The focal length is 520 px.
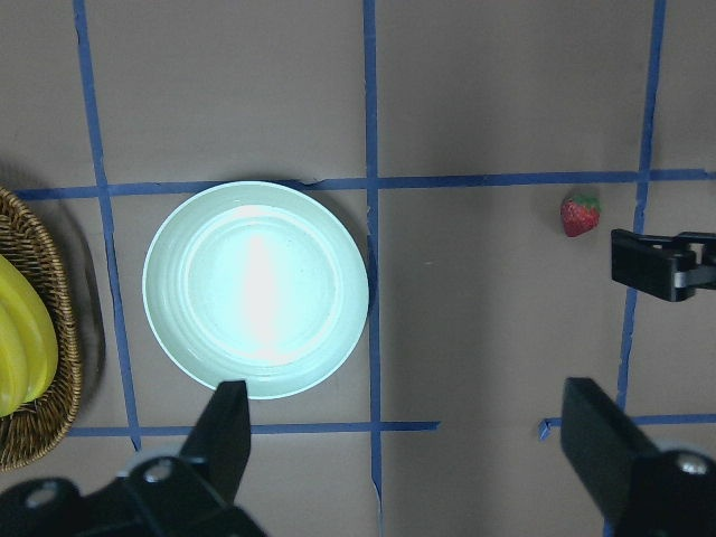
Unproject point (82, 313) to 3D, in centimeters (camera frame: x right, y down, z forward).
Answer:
(-26.5, 4.4, 48.6)

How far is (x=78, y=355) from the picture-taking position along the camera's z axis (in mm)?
462

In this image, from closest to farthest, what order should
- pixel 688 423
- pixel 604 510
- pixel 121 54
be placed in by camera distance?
pixel 604 510, pixel 121 54, pixel 688 423

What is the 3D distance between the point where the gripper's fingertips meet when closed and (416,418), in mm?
369

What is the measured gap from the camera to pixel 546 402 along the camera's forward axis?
1.658 feet

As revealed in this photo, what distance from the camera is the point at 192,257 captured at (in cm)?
46.4

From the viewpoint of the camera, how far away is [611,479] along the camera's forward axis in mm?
115

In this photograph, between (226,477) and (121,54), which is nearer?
(226,477)

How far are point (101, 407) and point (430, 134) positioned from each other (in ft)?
1.328

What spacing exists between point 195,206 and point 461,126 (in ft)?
0.776

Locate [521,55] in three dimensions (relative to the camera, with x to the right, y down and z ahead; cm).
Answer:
(12.9, -17.7, 43.6)

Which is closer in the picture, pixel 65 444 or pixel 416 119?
pixel 416 119

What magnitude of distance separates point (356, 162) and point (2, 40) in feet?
1.021

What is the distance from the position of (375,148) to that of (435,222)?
8.4cm

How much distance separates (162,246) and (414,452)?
0.308 metres

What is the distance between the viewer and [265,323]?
0.481 metres

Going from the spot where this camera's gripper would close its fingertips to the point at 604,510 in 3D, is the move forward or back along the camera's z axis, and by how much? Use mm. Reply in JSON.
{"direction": "back", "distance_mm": 40}

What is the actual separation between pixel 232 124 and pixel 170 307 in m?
0.171

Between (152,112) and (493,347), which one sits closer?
(152,112)

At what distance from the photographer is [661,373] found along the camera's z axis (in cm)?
49.9

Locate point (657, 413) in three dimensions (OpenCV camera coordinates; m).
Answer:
(0.283, 0.143, 0.508)

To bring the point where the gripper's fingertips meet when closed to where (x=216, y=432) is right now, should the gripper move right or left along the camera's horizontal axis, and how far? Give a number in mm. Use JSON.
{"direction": "left", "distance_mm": 45}

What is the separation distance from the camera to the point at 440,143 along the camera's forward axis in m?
0.452

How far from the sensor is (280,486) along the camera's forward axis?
0.526 meters

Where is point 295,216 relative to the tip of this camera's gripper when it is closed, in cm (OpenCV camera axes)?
(-7.3, -8.2, 29.3)

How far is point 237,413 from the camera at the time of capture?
0.132m

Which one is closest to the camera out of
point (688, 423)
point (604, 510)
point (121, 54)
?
point (604, 510)
